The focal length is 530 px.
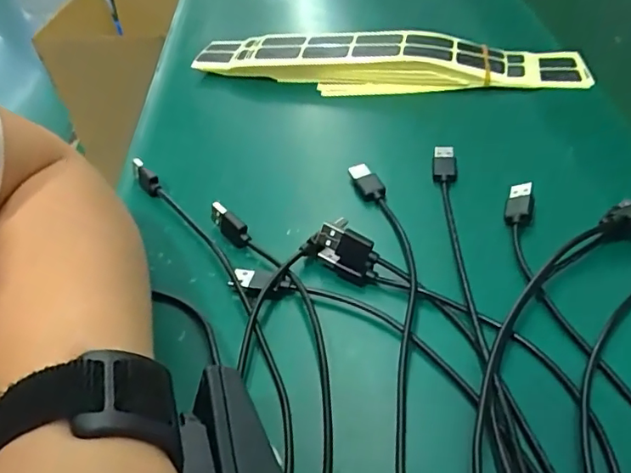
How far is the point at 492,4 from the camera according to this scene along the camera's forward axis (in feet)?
2.089

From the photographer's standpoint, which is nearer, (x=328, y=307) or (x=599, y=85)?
(x=328, y=307)

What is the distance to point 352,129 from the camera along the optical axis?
39.3 centimetres

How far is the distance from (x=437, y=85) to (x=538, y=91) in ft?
0.240

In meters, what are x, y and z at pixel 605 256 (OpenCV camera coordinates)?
(0.155, 0.011, 0.282)

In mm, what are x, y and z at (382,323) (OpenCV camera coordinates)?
(33, 43, 261)

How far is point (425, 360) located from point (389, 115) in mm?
217

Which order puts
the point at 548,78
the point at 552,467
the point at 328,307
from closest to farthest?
1. the point at 552,467
2. the point at 328,307
3. the point at 548,78

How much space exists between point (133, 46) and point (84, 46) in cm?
17.7

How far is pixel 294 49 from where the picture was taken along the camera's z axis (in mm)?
425

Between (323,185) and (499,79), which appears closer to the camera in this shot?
(499,79)

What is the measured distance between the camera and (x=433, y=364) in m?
0.240

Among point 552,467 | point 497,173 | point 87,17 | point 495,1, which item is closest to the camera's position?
point 552,467

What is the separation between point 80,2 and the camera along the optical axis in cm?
120.1

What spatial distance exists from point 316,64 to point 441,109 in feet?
0.333

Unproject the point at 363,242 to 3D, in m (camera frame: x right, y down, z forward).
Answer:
(0.024, 0.003, 0.266)

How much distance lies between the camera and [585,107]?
1.241ft

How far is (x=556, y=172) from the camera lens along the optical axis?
0.358 metres

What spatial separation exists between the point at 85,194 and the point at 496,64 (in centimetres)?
30.9

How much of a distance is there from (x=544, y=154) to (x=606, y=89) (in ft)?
0.301

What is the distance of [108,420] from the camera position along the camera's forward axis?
143 mm

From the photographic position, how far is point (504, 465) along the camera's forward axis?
20.2cm
